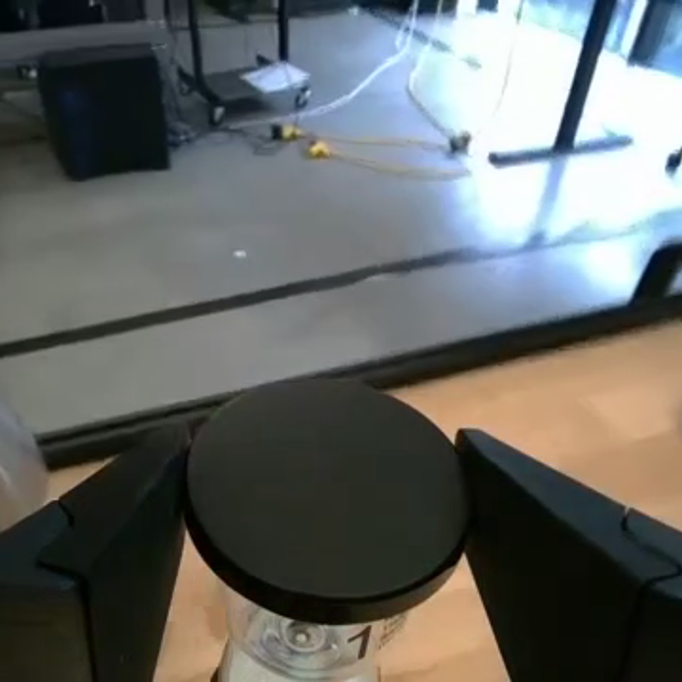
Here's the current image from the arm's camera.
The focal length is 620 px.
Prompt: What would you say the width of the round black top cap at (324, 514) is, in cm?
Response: 4.2 cm

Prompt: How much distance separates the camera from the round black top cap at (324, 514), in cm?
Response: 9.1 cm

